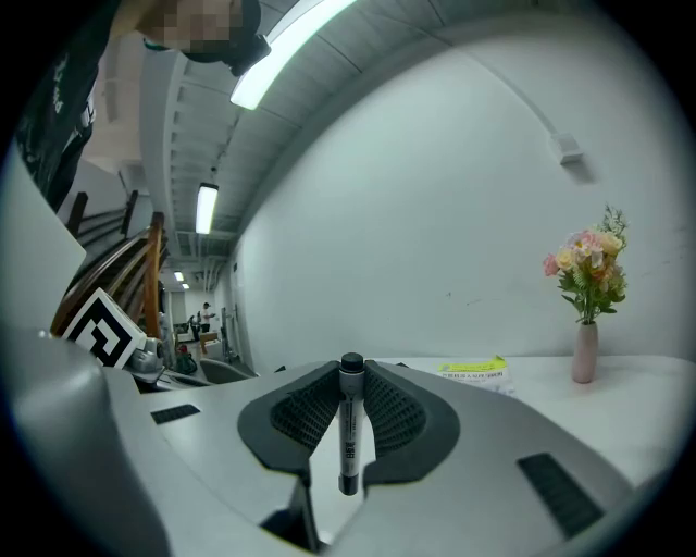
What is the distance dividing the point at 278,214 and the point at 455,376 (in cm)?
165.7

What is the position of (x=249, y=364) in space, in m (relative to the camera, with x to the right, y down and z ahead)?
(-1.803, 1.518, 2.519)

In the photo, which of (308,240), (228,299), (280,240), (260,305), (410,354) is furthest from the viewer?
(228,299)

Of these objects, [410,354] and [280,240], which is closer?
[410,354]

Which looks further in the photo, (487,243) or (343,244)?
(343,244)

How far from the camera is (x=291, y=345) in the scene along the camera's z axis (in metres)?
1.257

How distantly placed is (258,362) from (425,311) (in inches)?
95.11

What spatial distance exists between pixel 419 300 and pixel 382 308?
16.6 centimetres

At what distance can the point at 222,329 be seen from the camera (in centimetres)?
351.4

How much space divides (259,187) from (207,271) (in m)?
3.664

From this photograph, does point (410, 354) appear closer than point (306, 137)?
Yes

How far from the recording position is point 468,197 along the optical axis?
0.447m

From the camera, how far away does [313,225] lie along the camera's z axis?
3.357 feet

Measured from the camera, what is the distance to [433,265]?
0.541 meters

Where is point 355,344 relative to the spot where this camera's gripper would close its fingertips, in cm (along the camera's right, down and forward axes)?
(3.5, 26.3, 68.3)

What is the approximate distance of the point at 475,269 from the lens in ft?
1.465

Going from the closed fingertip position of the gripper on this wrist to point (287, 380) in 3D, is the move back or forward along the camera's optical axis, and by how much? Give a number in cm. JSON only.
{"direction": "back", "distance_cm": 3.1}

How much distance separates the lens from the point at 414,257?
1.926 ft

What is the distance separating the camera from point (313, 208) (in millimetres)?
1026

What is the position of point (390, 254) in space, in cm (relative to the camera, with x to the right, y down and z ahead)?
(16.9, -11.0, 65.5)

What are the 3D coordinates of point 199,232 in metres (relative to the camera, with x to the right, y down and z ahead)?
(-2.480, -0.808, 2.107)

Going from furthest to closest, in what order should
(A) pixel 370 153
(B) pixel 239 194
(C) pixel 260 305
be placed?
(B) pixel 239 194 > (C) pixel 260 305 > (A) pixel 370 153

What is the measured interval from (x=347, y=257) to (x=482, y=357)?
698mm

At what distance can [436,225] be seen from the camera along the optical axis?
20.77 inches

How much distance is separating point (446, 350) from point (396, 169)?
2.465ft

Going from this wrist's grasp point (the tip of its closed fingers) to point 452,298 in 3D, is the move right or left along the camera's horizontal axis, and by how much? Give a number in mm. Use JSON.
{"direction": "right", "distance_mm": 353}

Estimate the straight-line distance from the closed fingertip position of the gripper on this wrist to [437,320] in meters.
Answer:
0.535
